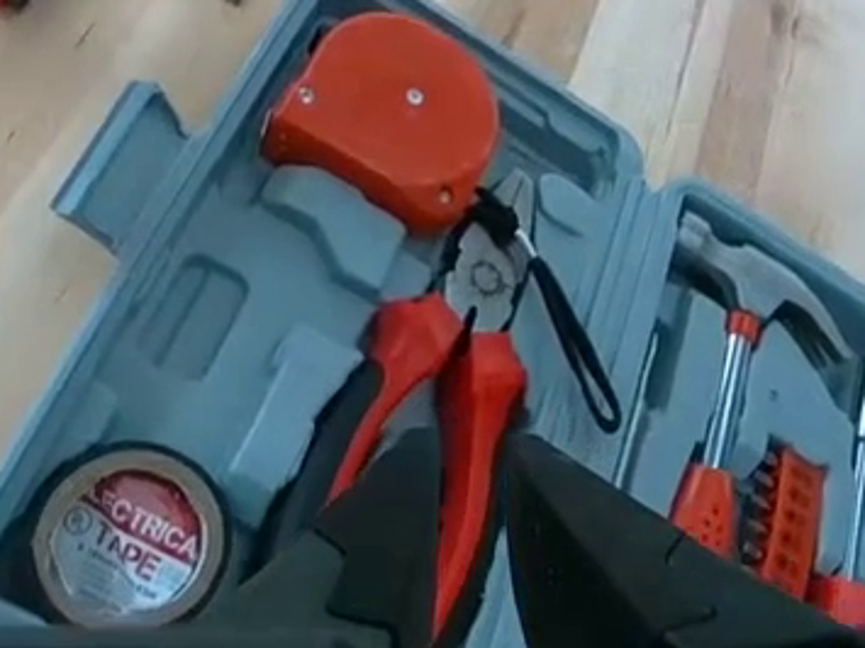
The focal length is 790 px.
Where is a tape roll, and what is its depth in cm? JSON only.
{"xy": [125, 539], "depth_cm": 17.9}
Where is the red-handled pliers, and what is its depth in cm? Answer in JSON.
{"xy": [461, 347], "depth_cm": 21.9}
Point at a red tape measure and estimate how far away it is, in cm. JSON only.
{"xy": [388, 105], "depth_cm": 22.3}
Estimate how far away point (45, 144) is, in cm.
21.1
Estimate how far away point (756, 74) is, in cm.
33.0
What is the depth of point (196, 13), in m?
0.240
